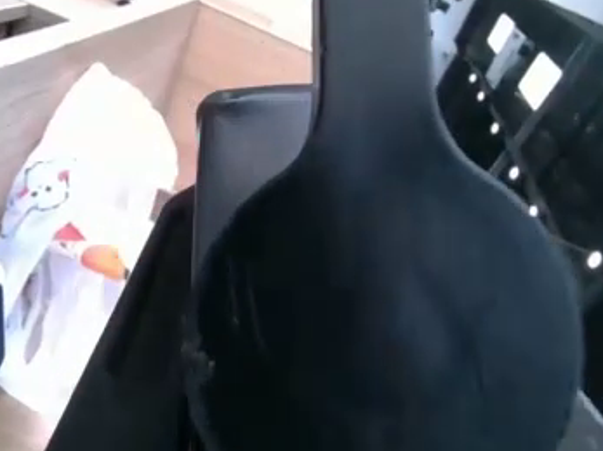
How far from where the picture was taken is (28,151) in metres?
0.49

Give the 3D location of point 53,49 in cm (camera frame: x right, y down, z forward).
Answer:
(-20.9, -14.9, 45.7)

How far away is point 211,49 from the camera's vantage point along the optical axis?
905 mm

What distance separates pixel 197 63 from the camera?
917 millimetres

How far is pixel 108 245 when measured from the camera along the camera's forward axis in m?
0.52

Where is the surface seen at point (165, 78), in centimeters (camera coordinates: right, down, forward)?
(-21.2, -22.8, 86.6)

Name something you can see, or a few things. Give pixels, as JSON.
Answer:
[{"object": "dark slab", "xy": [211, 325]}]

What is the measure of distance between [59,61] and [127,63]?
18.7cm

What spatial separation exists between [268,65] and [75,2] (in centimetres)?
34.6

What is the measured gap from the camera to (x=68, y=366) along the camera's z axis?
2.077 feet

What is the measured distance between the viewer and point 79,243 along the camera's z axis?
1.687ft

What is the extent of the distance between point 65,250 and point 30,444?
315 millimetres

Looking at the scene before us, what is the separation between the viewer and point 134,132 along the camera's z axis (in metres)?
0.53

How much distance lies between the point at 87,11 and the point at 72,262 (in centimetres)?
29.3

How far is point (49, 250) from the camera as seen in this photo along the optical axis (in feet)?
1.72
